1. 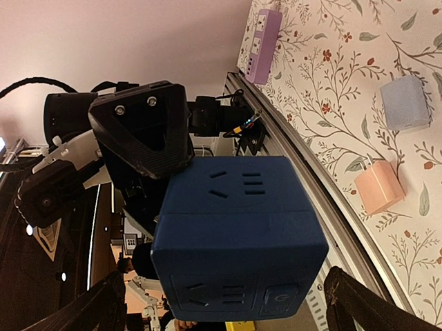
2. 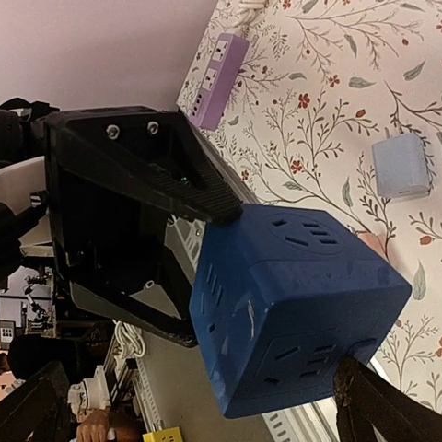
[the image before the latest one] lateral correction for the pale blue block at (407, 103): Right 160 millimeters.
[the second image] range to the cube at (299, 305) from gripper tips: 43 millimeters.
